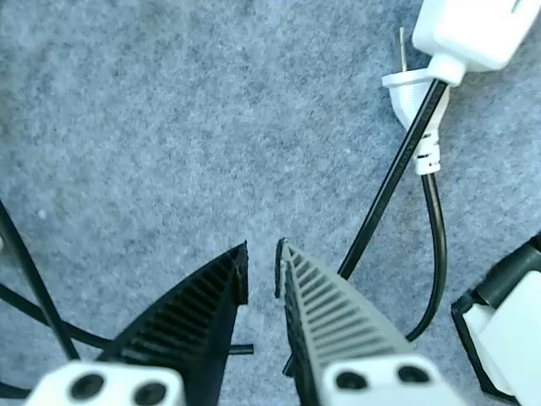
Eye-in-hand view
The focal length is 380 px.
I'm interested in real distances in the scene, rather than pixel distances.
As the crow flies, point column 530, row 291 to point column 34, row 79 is 22.0 cm.
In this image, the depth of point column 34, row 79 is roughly 13.9 cm.
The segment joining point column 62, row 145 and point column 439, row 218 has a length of 15.2 cm.
